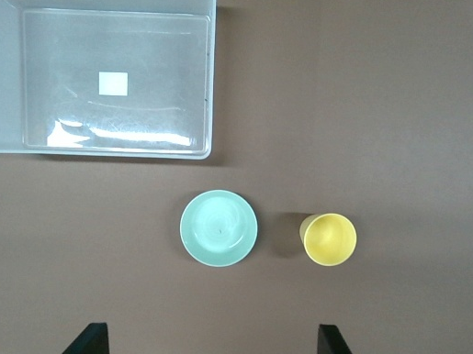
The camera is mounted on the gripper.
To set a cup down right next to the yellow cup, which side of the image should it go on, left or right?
right

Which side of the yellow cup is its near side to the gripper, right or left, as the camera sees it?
left

